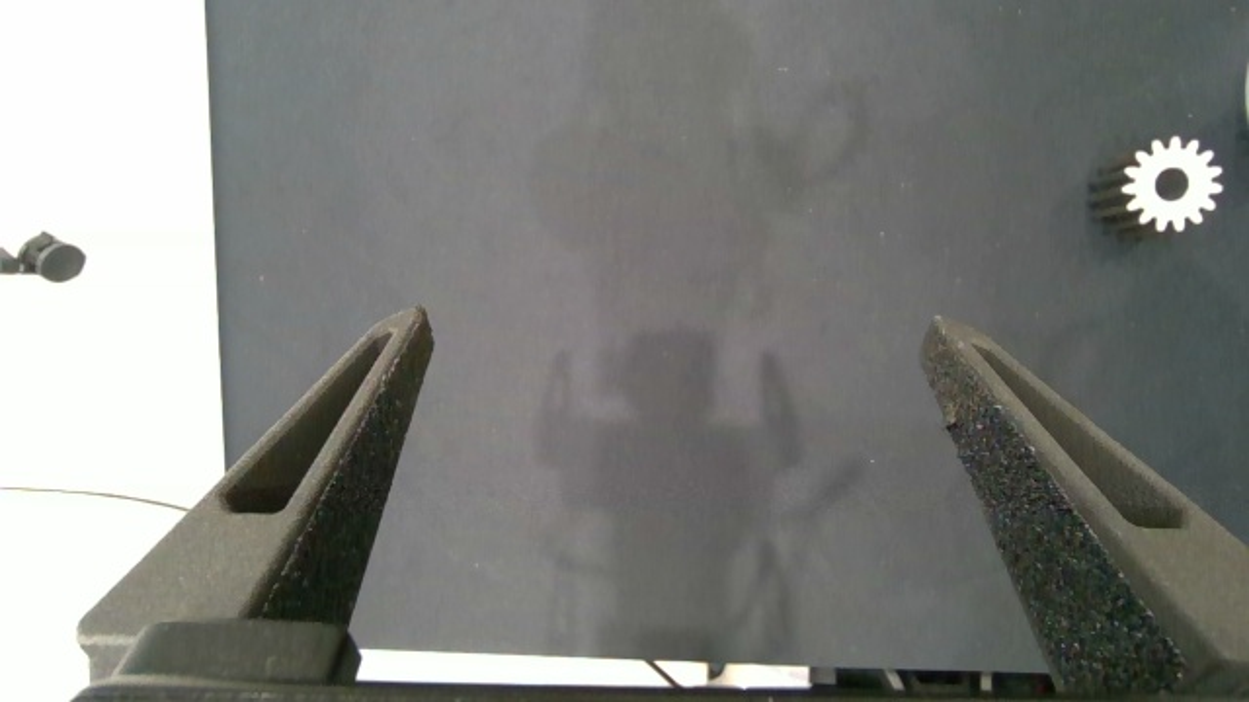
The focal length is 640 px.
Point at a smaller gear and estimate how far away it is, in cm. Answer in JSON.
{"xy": [1156, 192], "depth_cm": 29.4}
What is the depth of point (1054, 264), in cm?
31.5
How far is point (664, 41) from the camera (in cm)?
32.3
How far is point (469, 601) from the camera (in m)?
0.346
